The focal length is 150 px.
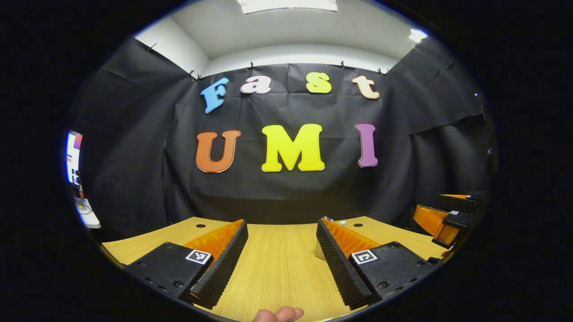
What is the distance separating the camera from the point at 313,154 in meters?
0.61

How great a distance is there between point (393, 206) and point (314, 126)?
24.17 inches

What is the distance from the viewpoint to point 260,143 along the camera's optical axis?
0.62m

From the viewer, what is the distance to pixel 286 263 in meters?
0.31

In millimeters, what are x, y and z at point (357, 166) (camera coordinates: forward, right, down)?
(603, 336, 9)

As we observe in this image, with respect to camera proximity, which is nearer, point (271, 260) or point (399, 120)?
point (271, 260)

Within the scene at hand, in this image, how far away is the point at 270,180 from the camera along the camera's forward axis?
22.98 inches

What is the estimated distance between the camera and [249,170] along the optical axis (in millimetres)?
594

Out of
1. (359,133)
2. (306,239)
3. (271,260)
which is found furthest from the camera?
(359,133)

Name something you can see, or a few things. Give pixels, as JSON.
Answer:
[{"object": "cup", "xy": [319, 256]}, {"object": "lit screen", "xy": [73, 156]}]

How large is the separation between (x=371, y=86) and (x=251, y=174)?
0.88 meters

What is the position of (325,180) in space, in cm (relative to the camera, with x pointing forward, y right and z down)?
(59.5, 17.2, 7.6)

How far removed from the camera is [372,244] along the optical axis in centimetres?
7.3

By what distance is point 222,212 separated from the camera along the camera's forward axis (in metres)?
0.57

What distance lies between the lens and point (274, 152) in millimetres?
608

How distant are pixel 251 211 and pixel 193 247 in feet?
1.75

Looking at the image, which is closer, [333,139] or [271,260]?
[271,260]

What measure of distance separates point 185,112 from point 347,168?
3.086ft
